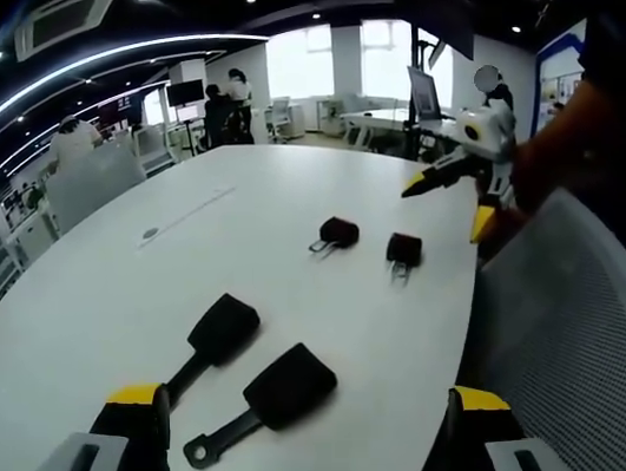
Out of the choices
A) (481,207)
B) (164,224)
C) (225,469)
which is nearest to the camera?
(225,469)

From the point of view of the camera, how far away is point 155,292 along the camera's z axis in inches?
12.14

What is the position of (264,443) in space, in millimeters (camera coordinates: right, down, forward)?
(-40, 173, 154)

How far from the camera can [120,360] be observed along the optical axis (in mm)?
210

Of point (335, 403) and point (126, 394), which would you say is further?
point (335, 403)

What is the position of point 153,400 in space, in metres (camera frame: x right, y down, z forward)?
(-0.060, 0.060, 0.064)

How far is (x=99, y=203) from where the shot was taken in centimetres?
72.3

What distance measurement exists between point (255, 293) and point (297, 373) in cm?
14.0

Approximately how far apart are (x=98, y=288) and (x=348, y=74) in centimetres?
499.7

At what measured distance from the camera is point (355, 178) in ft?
1.995

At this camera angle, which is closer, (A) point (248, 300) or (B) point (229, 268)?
(A) point (248, 300)

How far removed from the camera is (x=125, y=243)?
0.430 metres

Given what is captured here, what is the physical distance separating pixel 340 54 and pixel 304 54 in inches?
29.82

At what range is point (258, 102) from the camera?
502.5 cm

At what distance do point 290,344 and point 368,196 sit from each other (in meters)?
0.368

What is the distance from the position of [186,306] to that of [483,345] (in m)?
0.375

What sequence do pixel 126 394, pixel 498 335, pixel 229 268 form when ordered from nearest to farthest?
pixel 126 394 → pixel 498 335 → pixel 229 268

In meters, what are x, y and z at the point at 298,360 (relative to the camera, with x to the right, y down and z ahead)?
(-0.012, 0.106, 0.194)

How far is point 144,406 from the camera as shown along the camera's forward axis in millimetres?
58

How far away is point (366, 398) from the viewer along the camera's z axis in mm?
188

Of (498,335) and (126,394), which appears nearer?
(126,394)

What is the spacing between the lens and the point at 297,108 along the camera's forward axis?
4530 millimetres

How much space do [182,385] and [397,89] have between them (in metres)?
4.797
